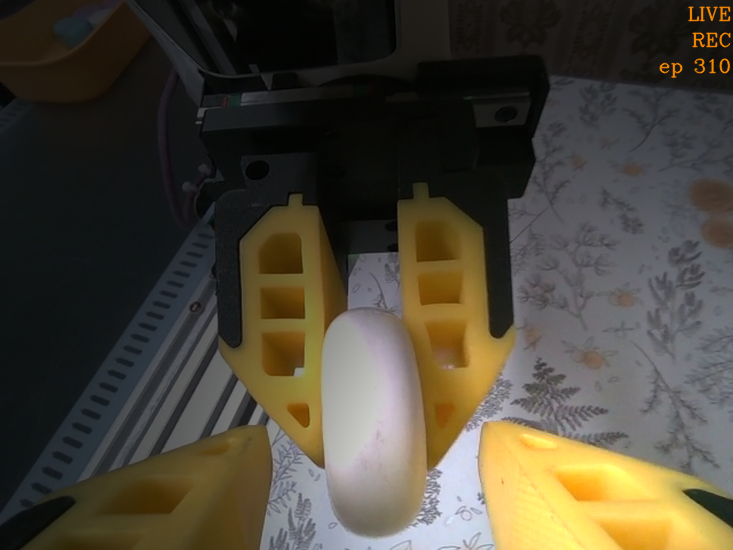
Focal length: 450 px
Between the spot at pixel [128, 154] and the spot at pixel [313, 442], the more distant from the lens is the spot at pixel [128, 154].
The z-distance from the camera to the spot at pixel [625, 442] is 11.1 inches.
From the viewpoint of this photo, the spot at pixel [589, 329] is 12.8 inches away.
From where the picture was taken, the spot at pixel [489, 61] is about 4.6 inches away.
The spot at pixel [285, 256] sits 4.5 inches from the camera.
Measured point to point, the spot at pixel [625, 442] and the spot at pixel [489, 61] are 10.5 inches apart.
